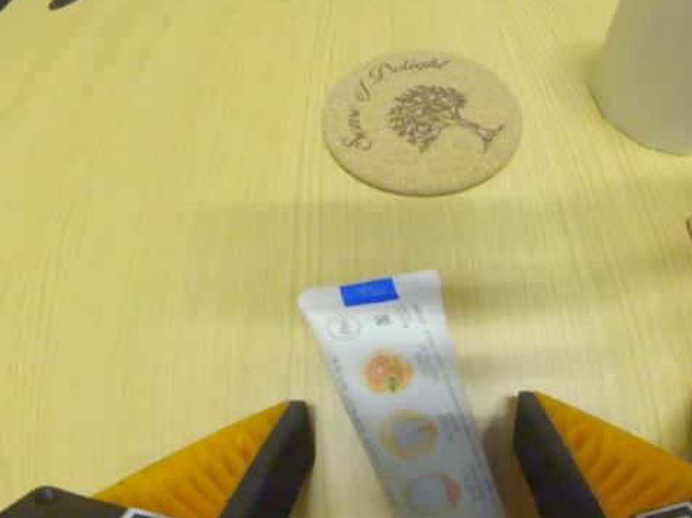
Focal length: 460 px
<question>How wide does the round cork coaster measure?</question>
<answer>~0.097 m</answer>
